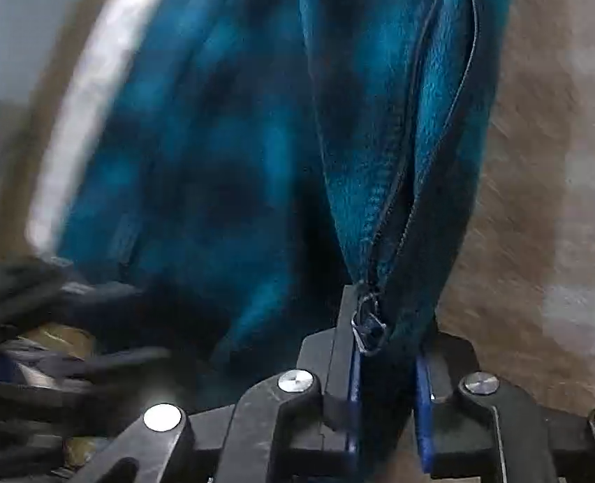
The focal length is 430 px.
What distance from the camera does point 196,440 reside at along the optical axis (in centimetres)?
7.0

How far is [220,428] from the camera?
0.237 feet

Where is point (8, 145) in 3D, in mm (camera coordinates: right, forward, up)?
(-2021, 2434, 562)

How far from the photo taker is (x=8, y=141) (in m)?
2.431

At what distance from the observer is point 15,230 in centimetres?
181.2

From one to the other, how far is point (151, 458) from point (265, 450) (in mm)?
19

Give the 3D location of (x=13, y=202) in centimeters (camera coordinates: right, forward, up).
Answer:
(-155.1, 196.4, 14.9)

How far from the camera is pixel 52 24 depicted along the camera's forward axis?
236.1 centimetres

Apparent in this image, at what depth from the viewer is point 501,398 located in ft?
0.226

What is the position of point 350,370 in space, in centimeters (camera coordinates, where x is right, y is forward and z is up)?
(1.0, 8.2, -2.5)

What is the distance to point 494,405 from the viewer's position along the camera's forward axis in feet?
0.223

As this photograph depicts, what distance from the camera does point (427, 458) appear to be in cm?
6.6

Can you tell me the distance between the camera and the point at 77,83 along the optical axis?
0.556m
